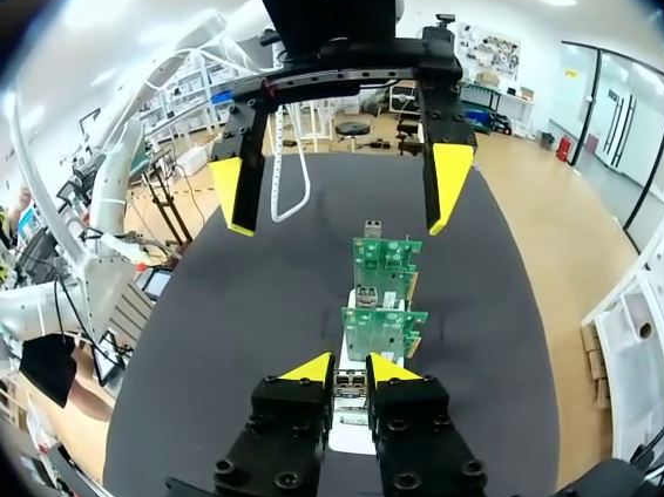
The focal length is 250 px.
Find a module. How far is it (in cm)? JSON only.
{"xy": [384, 332], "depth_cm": 20.4}
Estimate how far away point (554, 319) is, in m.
1.099
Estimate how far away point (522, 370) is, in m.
0.271
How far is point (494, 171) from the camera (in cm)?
216.6
